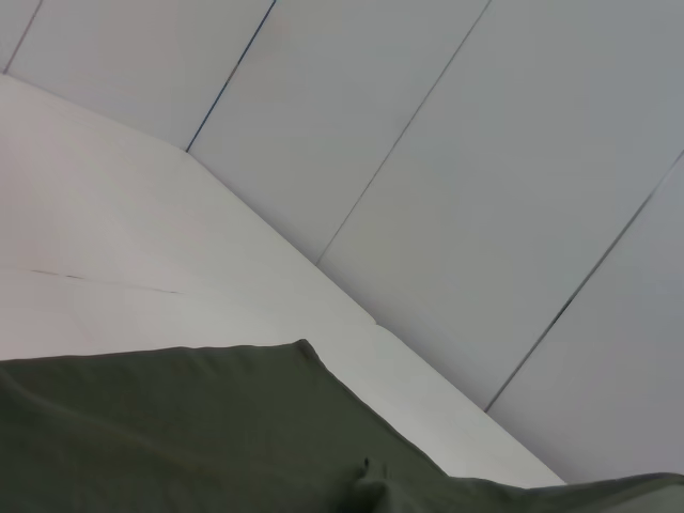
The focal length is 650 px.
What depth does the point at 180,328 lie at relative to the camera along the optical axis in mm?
594

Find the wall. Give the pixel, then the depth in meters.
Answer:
(448, 159), 1.097 meters

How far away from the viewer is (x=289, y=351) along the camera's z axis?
2.271 feet

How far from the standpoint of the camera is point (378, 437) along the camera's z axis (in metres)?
0.63

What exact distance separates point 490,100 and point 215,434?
798mm

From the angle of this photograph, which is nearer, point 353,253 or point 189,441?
point 189,441

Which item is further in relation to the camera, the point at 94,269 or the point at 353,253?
the point at 353,253

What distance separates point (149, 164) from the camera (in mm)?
1085

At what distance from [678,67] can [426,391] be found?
0.58m

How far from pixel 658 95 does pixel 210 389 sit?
0.79m

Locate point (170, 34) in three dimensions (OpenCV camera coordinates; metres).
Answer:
(-0.300, -0.414, 1.198)

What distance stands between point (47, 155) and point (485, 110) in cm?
66.8

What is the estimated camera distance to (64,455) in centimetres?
35.9

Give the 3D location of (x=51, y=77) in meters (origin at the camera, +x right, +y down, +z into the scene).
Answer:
(-0.468, -0.304, 1.087)

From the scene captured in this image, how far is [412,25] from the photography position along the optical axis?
45.83 inches

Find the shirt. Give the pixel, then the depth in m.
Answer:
[214, 426], 0.473 m

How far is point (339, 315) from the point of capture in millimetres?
961

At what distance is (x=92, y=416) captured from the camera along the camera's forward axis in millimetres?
404

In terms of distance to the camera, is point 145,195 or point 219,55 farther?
point 219,55
